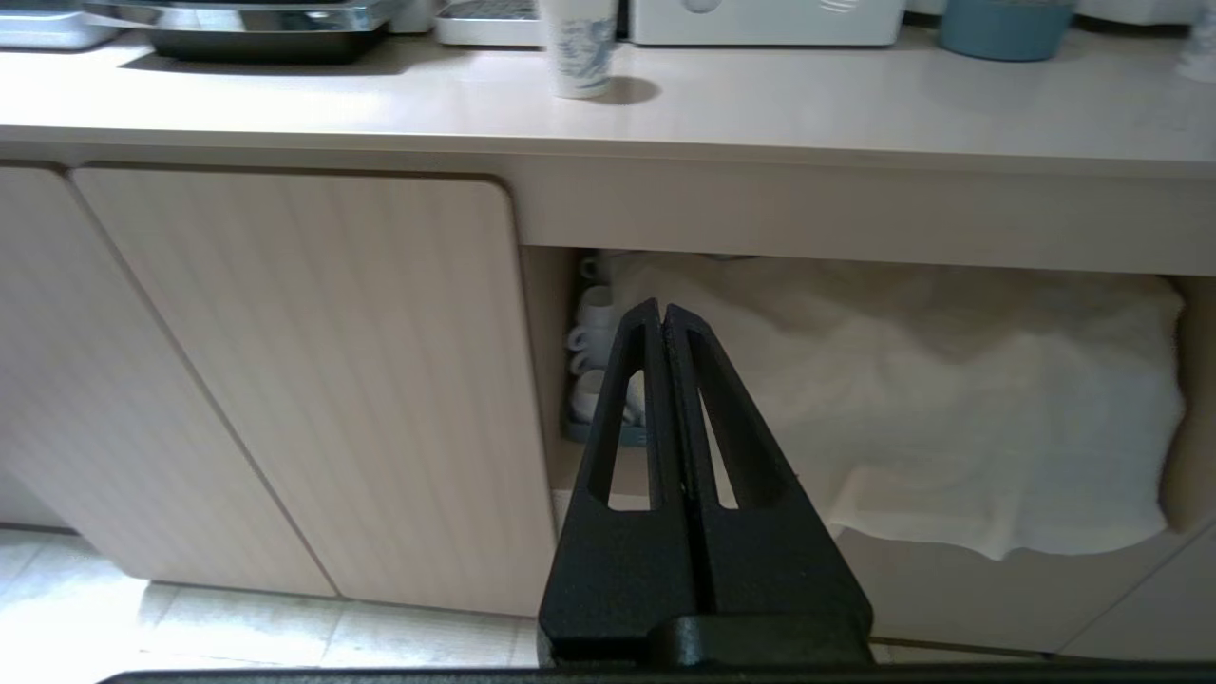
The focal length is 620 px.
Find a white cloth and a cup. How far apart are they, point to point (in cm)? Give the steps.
White cloth: pixel (964, 388), depth ≈ 75.0 cm
Cup: pixel (572, 29), depth ≈ 51.2 cm
Gap in the image plane ≈ 55.9 cm
Depth gap = 75.0 − 51.2 = 23.8 cm
Total distance = √(gap in the image plane² + depth gap²) = √(55.9² + 23.8²) = 60.8 cm
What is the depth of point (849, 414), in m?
0.79
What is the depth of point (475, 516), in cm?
86.6
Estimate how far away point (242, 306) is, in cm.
64.0
